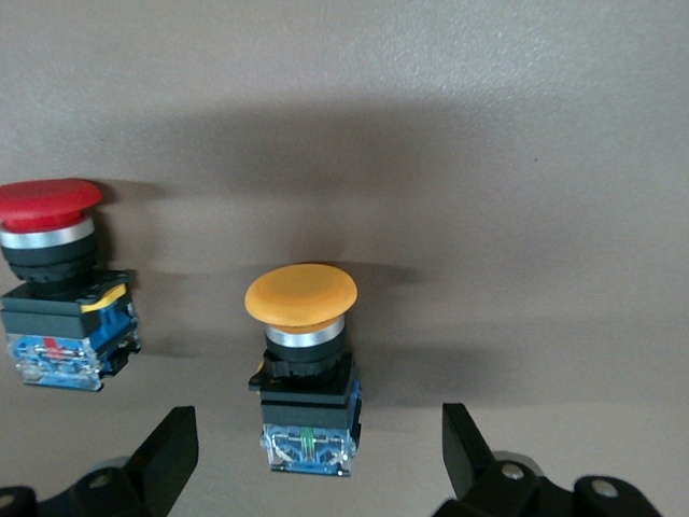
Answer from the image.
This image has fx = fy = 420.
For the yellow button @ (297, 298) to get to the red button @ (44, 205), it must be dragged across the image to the left.
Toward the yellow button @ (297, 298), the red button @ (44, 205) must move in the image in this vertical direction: down.
